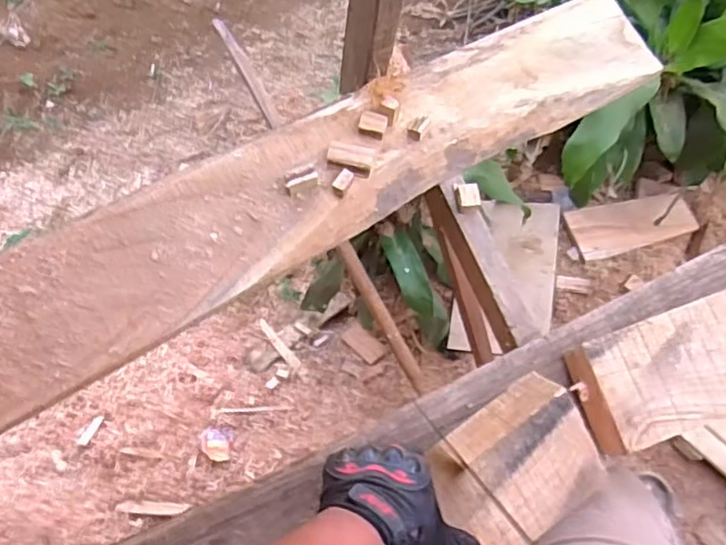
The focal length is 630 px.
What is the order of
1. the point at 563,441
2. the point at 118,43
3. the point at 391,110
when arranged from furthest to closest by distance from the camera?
the point at 118,43 → the point at 391,110 → the point at 563,441

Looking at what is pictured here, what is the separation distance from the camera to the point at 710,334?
0.672 metres

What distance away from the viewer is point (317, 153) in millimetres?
807

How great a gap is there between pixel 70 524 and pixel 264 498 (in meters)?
0.818

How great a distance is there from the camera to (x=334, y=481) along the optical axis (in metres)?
0.541

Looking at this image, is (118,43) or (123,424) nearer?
(123,424)

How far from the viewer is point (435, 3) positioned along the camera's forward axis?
243.3 centimetres

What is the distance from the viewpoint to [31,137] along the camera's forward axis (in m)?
2.196

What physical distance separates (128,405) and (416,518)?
1.169 meters

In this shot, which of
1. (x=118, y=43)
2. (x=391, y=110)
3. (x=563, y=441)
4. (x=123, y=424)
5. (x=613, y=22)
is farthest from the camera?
(x=118, y=43)

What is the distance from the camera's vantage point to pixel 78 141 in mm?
2206

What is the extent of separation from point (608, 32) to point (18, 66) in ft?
6.608

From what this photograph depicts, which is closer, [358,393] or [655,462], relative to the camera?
[655,462]

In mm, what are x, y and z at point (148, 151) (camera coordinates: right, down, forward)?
(-758, -429, 2237)

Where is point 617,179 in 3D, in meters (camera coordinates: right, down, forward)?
(0.546, -0.200, 1.358)

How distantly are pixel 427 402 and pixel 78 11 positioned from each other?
2.166 m

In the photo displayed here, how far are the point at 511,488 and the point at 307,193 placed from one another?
407 millimetres

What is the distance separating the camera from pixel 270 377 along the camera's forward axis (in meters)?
1.543

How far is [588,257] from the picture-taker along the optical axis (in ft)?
4.929

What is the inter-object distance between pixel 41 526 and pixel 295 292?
0.768 metres

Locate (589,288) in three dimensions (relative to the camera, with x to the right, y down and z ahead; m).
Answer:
(0.524, 0.036, 1.465)

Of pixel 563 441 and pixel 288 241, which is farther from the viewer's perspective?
pixel 288 241

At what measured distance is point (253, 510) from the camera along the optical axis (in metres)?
0.659
